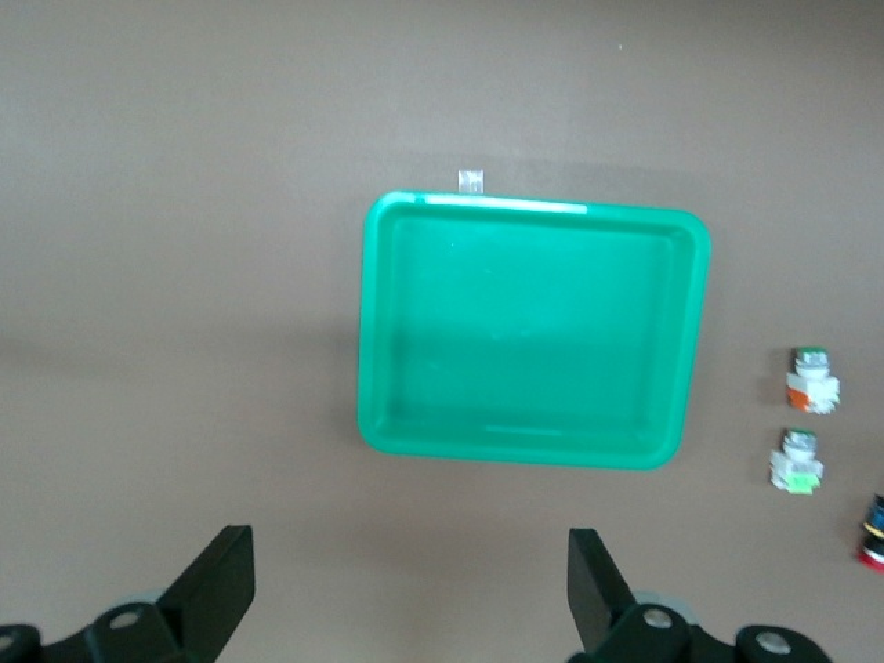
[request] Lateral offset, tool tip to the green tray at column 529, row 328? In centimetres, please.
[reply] My estimate is 9.7 centimeters to the right.
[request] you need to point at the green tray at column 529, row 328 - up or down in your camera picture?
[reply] It has to go up to point at the green tray at column 529, row 328.
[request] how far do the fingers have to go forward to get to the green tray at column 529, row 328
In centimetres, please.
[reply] 40.2 centimeters.
